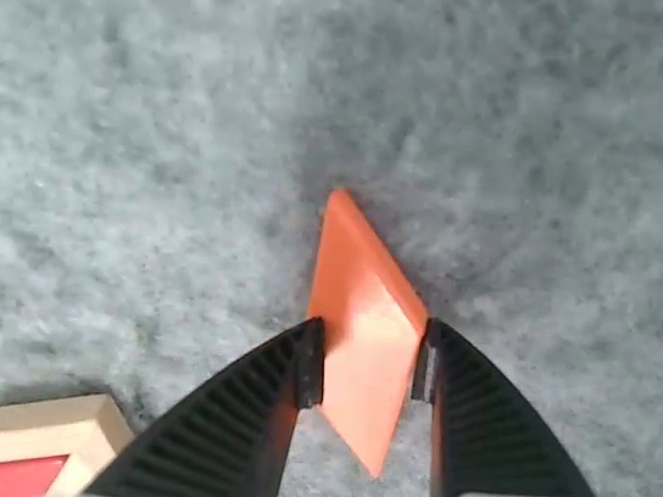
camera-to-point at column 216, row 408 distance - 0.10 m
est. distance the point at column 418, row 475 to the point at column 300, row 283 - 0.07 m
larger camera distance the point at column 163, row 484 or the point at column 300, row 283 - the point at column 300, row 283
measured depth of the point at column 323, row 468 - 0.15 m
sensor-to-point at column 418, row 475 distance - 0.15 m
